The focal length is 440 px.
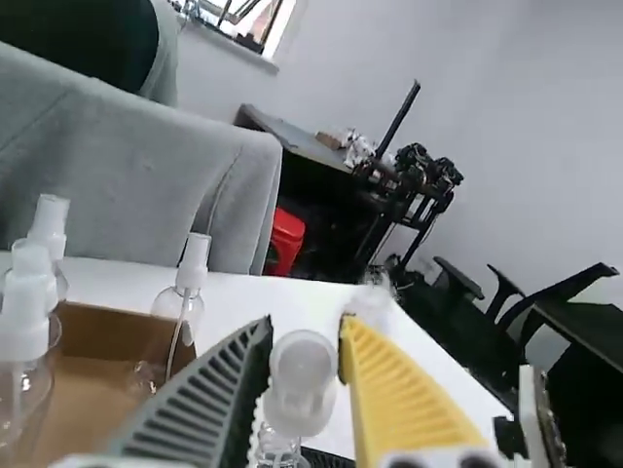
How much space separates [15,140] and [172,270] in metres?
0.241

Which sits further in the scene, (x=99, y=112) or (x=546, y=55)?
(x=546, y=55)

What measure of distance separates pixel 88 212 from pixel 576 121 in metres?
2.356

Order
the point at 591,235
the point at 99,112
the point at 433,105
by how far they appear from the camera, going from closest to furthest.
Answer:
1. the point at 99,112
2. the point at 591,235
3. the point at 433,105

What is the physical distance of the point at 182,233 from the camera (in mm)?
602

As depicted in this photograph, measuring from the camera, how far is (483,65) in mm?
2831

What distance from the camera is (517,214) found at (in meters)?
2.349

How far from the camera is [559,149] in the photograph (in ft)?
7.331

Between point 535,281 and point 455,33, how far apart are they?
5.113 feet

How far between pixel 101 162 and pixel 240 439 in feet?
1.578

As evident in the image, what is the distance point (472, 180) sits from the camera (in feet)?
8.607

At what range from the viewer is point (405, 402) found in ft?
0.295

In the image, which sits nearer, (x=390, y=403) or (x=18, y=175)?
(x=390, y=403)

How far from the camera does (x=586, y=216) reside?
2.056 meters

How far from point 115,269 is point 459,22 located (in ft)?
9.022

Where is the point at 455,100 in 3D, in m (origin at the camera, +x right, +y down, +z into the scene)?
(0.927, -0.885, 2.881)

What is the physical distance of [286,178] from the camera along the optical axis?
2.225 m

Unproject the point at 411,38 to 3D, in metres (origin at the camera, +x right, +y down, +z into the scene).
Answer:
(0.579, -1.167, 2.604)

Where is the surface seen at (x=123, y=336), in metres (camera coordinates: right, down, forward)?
(-0.175, 0.092, 0.406)

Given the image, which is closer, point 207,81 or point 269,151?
point 269,151

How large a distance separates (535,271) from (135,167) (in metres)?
2.157

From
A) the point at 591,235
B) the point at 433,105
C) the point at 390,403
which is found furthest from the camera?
the point at 433,105

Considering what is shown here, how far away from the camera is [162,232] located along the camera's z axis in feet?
1.906
